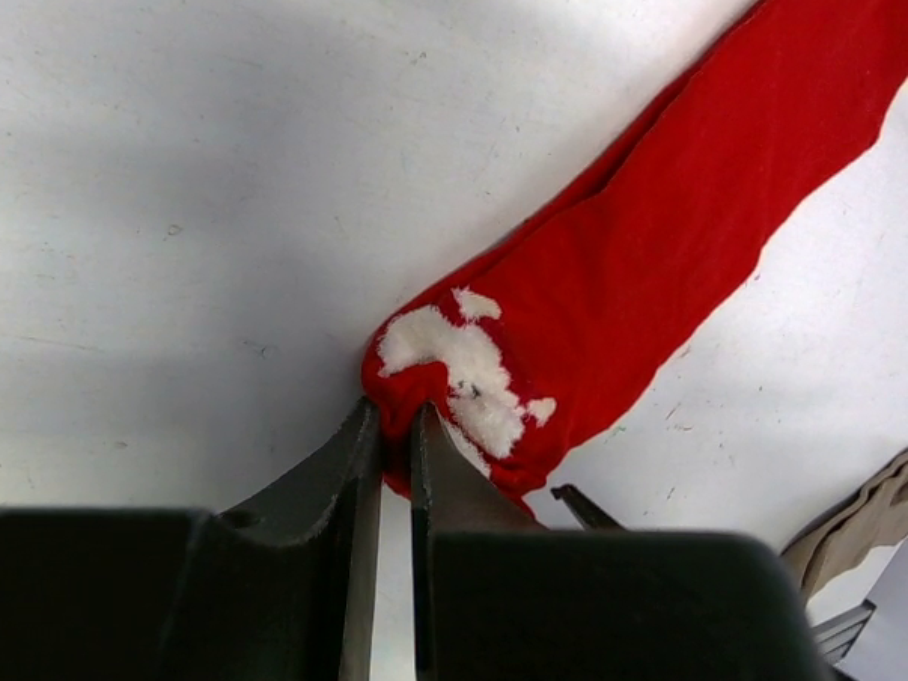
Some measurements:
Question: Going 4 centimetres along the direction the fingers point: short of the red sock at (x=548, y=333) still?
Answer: No.

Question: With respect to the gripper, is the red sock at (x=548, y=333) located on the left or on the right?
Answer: Right.

